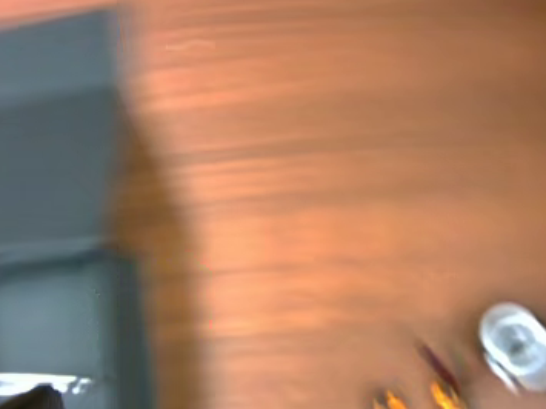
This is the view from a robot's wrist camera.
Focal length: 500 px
Input: Could you work out the distance between the surface at column 525, row 385 and the surface at column 371, row 160? Reply in plain English.
Output: The distance separating the surface at column 525, row 385 and the surface at column 371, row 160 is roughly 22.1 centimeters.
Input: Estimate the camera's range to the surface at column 525, row 385. Reply in plain English.
Output: Measured from the camera, the surface at column 525, row 385 is 37.0 centimeters away.
Input: Which is the more faraway one, the surface at column 474, row 339 or the surface at column 122, row 53? Reply in plain English.
Output: Of the surface at column 474, row 339 and the surface at column 122, row 53, the one sitting further away is the surface at column 122, row 53.
Input: How far into the scene is the surface at column 471, row 152, counting from the camera? Reply in plain English.
Output: Seen from the camera, the surface at column 471, row 152 lies at a depth of 42.6 centimeters.
Input: Roughly how far is the surface at column 122, row 53 from the surface at column 474, row 339 in the actual scene? Reply in plain English.
Output: The estimated distance from the surface at column 474, row 339 to the surface at column 122, row 53 is 40.8 centimeters.
Input: Estimate depth: the surface at column 371, row 160. Reply in plain English.
Output: The surface at column 371, row 160 is at a depth of 43.6 centimeters.
